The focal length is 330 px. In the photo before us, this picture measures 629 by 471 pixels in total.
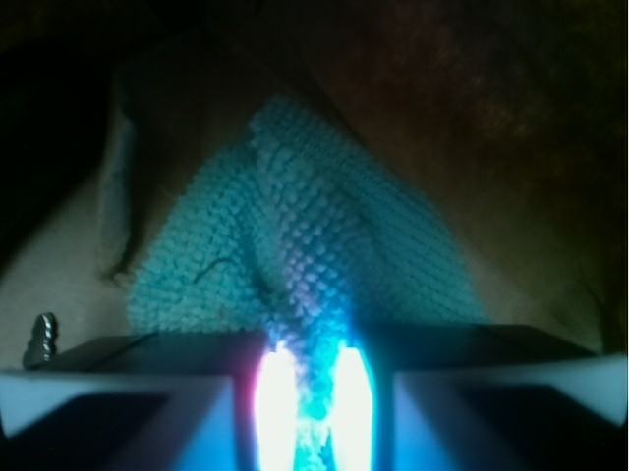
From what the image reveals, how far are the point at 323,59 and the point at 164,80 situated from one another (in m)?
0.03

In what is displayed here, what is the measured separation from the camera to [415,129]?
68 mm

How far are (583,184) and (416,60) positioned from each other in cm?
4.6

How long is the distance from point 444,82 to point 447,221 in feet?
0.10

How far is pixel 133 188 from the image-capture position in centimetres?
6.7

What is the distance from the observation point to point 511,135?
66 mm

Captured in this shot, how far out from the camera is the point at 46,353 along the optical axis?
6.2 cm

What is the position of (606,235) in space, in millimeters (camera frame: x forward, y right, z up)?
(65, 68, 1)

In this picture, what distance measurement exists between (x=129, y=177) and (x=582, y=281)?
102 millimetres

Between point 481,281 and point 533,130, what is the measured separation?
34 millimetres

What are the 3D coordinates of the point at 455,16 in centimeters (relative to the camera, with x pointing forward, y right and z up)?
(6.1, 3.1, 4.5)

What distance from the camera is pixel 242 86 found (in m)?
0.07

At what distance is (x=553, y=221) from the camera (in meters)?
0.07

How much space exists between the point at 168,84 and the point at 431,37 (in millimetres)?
55

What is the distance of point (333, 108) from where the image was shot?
6.9 cm

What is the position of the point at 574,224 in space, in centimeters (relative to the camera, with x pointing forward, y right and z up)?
(6.7, 6.1, 0.4)

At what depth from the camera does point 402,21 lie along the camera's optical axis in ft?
0.20

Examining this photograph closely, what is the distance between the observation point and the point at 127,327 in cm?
6.6
